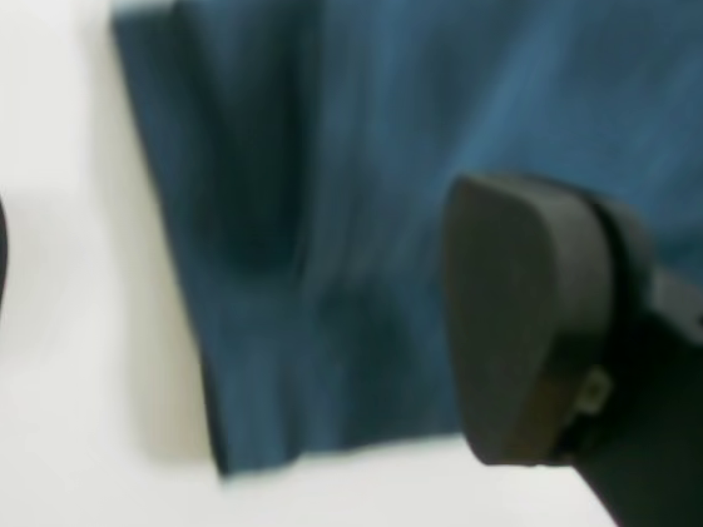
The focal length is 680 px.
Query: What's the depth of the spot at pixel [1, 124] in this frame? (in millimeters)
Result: 152 mm
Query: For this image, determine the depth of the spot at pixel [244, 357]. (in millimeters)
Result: 172 mm
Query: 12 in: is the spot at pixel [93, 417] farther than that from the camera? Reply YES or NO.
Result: NO
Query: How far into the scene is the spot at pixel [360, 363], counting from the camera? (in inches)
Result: 7.1 in
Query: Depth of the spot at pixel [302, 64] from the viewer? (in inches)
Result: 6.4 in
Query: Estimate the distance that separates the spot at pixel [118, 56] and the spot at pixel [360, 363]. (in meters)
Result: 0.097 m
